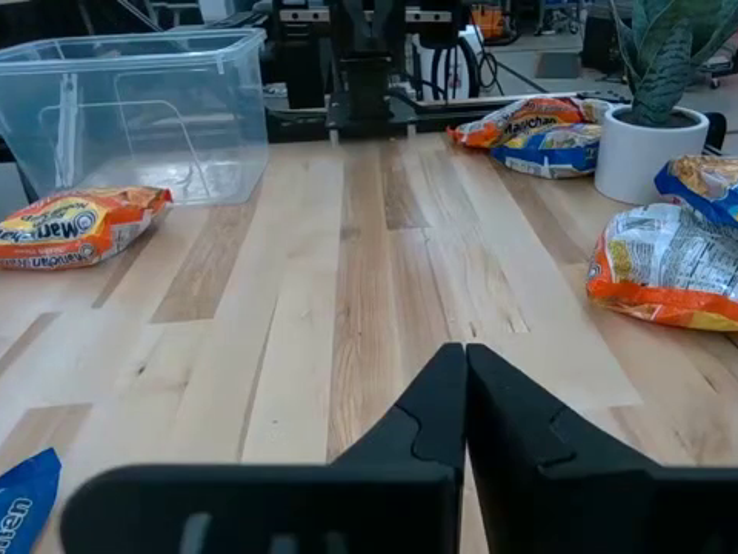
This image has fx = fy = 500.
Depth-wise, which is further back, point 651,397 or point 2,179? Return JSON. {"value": "point 2,179"}
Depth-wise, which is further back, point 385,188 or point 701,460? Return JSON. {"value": "point 385,188"}
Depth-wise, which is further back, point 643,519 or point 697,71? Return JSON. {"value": "point 697,71"}
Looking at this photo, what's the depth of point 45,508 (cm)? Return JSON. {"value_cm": 23.7}
